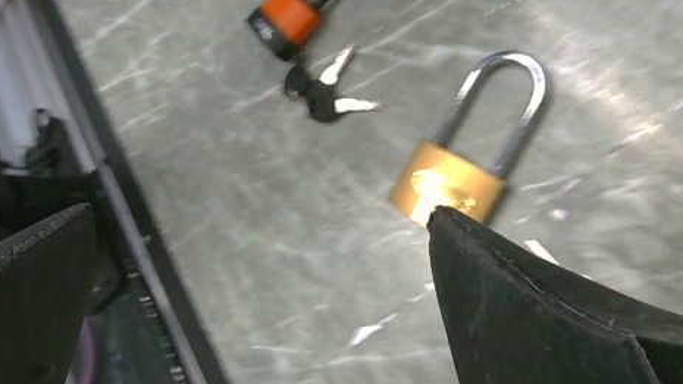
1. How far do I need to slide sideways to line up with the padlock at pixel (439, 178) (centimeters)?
9.6 cm right
